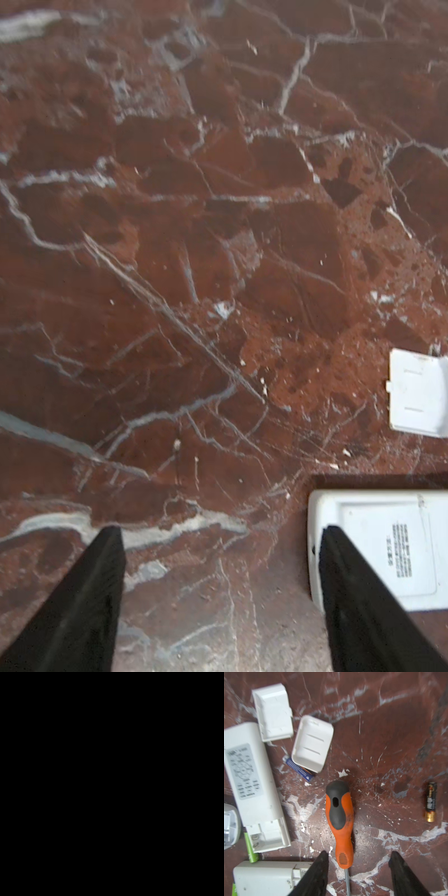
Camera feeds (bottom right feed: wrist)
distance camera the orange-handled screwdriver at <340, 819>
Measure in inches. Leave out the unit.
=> 5.3
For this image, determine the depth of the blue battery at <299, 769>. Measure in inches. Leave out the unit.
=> 6.6
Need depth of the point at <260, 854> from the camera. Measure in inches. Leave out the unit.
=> 8.3
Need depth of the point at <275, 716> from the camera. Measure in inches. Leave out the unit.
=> 6.8
